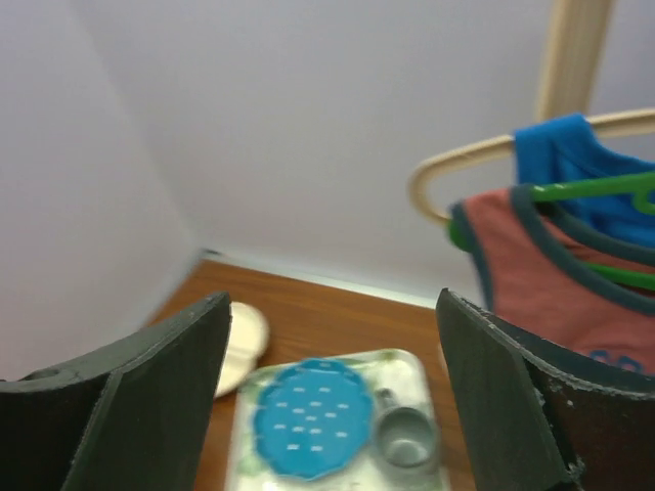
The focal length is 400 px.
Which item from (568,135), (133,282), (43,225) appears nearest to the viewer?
(568,135)

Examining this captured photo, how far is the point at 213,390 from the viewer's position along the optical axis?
13.3 cm

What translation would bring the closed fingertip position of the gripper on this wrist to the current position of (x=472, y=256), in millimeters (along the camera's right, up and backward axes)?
(120, 14, -199)

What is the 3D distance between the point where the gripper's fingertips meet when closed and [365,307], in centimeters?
65.3

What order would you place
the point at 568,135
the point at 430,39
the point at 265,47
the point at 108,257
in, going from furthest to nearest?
the point at 108,257 > the point at 265,47 > the point at 430,39 > the point at 568,135

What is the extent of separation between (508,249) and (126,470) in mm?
304

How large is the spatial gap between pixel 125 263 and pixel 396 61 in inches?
26.82

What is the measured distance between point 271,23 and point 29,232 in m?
0.528

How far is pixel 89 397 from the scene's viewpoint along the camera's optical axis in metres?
0.067

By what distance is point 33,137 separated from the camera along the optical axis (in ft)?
2.142

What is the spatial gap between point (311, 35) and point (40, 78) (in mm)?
460

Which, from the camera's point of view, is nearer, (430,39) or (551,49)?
(551,49)

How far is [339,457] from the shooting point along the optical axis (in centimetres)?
57.4

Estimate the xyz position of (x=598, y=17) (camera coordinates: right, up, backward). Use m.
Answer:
(0.213, 0.190, -0.322)

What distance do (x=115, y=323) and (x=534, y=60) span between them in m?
0.888

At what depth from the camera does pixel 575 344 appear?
1.154ft

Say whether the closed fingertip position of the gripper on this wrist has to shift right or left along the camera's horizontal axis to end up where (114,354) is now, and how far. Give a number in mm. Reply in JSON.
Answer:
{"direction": "left", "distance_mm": 47}

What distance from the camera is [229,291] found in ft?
2.946

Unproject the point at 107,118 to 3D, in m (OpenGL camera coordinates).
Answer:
(-0.436, 0.256, -0.763)

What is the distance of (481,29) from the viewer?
45.6 cm

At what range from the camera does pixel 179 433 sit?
0.105m

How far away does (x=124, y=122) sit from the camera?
2.613 feet

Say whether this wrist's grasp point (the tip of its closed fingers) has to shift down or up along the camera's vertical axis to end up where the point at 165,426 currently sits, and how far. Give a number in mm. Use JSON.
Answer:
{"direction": "down", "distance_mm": 24}

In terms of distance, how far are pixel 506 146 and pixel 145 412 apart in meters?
0.301

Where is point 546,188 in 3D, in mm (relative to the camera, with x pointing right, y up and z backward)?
(153, 46, -291)

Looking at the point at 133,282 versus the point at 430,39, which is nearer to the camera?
the point at 430,39

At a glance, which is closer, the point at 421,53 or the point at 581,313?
the point at 581,313
